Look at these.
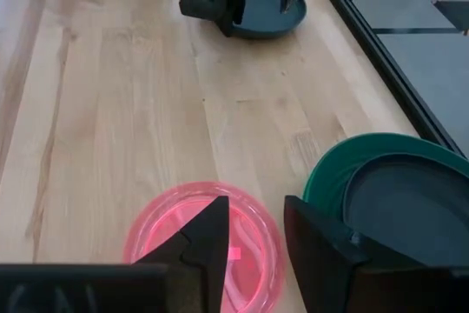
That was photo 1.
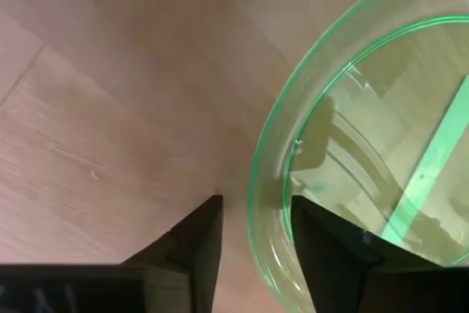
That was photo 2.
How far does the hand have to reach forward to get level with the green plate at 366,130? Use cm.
1.0 centimetres
